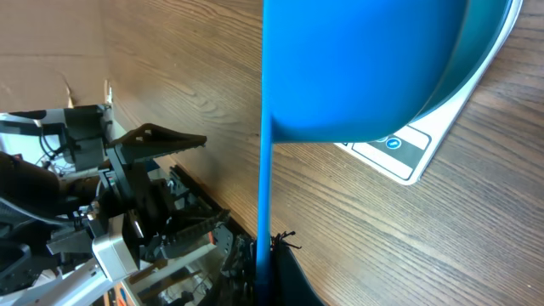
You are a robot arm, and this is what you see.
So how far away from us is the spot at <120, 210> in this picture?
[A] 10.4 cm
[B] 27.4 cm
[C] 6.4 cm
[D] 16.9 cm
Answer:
[B]
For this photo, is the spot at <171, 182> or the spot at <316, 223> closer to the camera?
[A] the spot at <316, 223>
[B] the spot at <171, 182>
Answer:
[A]
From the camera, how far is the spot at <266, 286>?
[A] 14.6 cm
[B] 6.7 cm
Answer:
[B]
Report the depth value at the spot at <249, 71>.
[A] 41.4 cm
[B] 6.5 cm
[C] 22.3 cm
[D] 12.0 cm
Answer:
[A]
